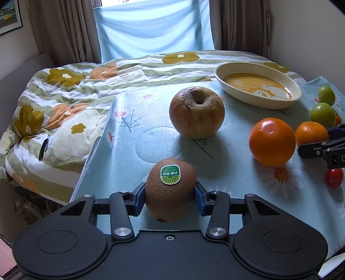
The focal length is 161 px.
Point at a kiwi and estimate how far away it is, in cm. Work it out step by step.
Location: (170, 190)
Edges: (145, 185), (192, 195)
Apparent span = √((192 - 145)² + (195 - 185)²) = 48 px
Real span ≈ 4.1 cm
Depth = focal length × real span / apparent span = 161 × 4.1 / 48 = 13.8 cm
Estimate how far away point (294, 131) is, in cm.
20.9
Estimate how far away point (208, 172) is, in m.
0.184
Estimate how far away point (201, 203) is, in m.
0.105
